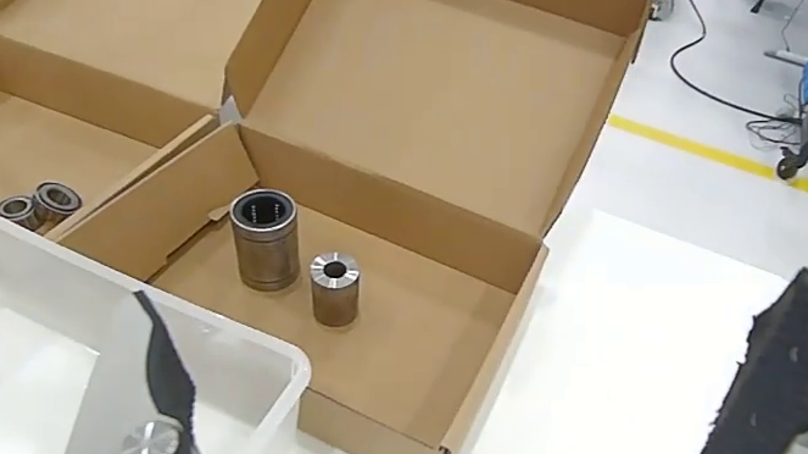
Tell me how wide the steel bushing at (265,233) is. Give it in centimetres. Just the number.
4.7
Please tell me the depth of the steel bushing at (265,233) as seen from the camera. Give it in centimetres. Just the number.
44.4
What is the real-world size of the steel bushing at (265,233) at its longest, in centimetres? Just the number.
8.4
